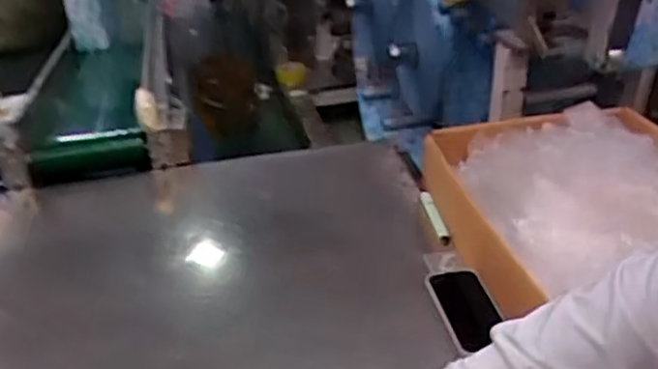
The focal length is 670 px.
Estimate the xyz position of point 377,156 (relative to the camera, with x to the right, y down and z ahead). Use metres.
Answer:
(0.087, -0.051, 1.197)

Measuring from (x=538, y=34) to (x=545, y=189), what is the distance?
2.039ft

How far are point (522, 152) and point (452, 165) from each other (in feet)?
0.414

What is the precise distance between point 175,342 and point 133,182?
1.235 feet

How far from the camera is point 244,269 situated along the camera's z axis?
134.5cm

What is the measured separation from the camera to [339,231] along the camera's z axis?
1.184 meters

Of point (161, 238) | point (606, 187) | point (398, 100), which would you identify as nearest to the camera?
point (606, 187)

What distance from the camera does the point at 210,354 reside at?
4.699 ft

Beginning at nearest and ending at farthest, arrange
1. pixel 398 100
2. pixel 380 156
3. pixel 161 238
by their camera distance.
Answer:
pixel 380 156
pixel 161 238
pixel 398 100

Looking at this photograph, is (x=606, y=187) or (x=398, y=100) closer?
(x=606, y=187)

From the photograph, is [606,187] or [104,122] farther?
[104,122]

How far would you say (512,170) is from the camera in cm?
110.4

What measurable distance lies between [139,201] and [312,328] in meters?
0.422

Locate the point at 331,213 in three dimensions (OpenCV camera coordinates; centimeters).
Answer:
(0.4, 5.2, 117.3)

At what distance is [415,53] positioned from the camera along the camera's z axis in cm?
246.9

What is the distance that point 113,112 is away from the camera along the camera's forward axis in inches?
85.16

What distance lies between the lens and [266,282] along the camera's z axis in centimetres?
134.9

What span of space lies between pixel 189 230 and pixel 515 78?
789 millimetres

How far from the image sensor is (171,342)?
4.700ft

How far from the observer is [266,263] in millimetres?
1333

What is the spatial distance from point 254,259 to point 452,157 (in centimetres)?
45.8

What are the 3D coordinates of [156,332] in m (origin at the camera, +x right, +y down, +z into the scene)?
(-0.365, 0.314, 1.417)
